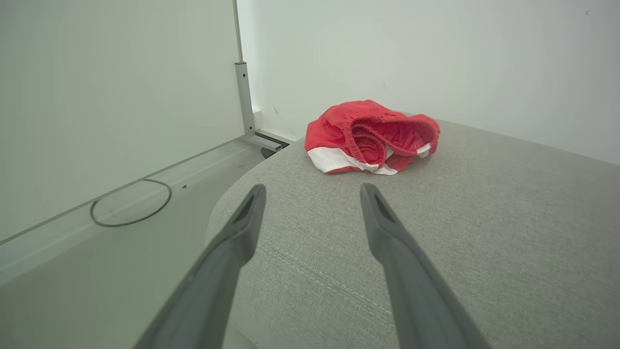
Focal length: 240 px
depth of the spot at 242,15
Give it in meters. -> Its depth is about 0.90 meters.
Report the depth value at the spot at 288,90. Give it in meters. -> Close to 0.94 meters.
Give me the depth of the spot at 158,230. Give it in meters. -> It's about 0.69 meters away.
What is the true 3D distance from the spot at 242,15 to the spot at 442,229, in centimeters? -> Straight line: 105 centimeters.
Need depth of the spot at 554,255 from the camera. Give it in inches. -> Around 9 inches.
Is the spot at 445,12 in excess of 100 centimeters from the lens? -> No
